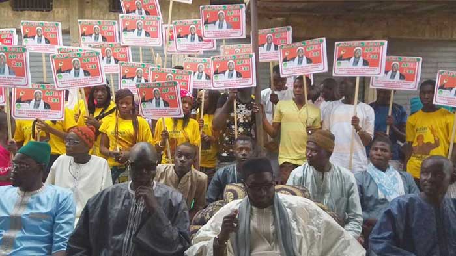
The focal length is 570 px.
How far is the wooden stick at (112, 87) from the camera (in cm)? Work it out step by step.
Edges: (111, 74), (113, 101)
True size ≈ 37.8 cm
Size in pixels = √((113 - 111)² + (101 - 74)²) = 27 px
Depth = focal length · true size / size in pixels = 570 · 37.8 / 27 = 798.0 cm
